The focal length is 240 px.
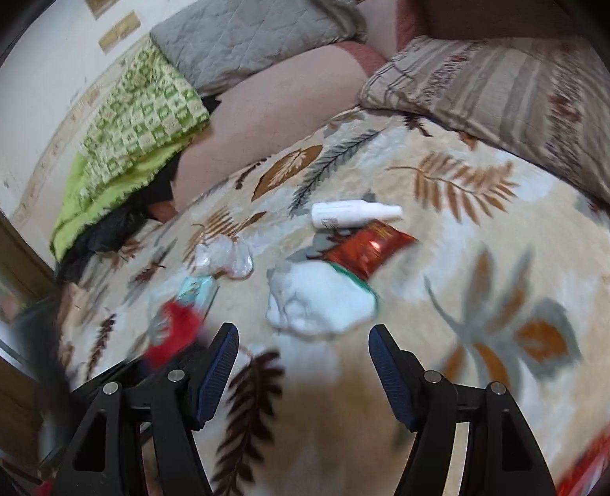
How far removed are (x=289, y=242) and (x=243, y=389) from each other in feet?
0.570

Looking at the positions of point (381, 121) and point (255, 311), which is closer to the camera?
point (255, 311)

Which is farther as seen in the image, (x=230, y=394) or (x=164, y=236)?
(x=164, y=236)

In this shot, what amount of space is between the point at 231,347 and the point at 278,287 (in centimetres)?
9.8

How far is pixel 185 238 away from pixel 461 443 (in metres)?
0.481

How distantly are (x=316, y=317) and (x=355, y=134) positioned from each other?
37.7 cm

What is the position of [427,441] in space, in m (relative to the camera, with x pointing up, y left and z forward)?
(-0.050, -0.032, 0.042)

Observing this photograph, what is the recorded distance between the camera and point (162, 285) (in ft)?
1.096

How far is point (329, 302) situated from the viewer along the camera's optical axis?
0.567ft

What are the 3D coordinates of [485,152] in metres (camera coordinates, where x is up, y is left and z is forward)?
(0.139, -0.250, 0.249)

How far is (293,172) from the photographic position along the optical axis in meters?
0.412

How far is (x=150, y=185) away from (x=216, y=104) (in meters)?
0.272

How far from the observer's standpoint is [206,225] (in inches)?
16.21

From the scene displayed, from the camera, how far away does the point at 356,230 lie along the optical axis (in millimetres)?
258

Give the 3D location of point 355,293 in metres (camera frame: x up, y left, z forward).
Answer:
(-0.034, -0.038, 0.178)

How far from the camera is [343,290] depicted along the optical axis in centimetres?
18.0

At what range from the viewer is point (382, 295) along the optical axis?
0.191 m

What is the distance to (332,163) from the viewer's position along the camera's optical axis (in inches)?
14.55

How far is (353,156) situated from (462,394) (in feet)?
1.162

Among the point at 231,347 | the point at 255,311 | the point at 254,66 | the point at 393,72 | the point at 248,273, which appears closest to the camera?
the point at 231,347

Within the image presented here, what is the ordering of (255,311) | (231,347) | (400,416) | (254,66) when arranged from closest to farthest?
(400,416) < (231,347) < (255,311) < (254,66)

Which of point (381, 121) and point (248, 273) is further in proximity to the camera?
point (381, 121)

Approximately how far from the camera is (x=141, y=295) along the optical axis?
1.163ft
